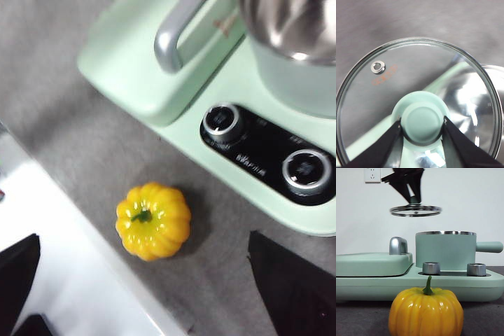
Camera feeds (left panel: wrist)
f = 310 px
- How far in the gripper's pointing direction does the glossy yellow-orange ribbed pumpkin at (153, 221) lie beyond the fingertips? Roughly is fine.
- about 0.17 m
